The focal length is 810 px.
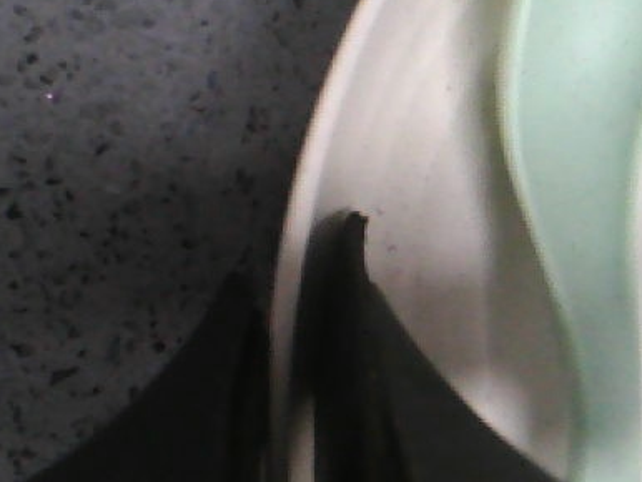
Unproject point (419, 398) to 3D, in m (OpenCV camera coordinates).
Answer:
(0.010, 0.016, 0.089)

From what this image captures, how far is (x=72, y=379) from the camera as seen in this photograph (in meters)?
0.132

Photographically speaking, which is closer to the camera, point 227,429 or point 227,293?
point 227,429

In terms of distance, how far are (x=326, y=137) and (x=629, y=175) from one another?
2.52 inches

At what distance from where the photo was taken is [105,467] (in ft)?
0.240

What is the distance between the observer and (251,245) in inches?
5.39

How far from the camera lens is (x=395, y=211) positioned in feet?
0.475

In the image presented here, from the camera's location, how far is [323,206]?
0.130 m

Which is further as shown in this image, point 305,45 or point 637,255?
point 637,255

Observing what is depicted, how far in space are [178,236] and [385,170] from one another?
1.47 inches

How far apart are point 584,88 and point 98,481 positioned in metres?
0.115

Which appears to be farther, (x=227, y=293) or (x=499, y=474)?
(x=227, y=293)

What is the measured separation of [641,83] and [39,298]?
0.374 feet

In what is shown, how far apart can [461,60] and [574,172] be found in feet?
0.101

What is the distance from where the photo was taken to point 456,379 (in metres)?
0.155

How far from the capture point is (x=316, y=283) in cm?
12.8

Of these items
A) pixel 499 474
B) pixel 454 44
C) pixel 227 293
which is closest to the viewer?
pixel 499 474

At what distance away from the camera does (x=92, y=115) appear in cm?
12.7

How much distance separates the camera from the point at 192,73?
0.426 ft

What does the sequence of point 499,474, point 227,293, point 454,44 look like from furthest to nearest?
point 454,44 → point 227,293 → point 499,474

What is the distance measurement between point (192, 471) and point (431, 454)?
0.022 m

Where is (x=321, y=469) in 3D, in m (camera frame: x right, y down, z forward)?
(0.000, 0.031, 0.115)

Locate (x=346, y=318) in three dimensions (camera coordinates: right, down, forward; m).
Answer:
(0.003, 0.010, 0.111)
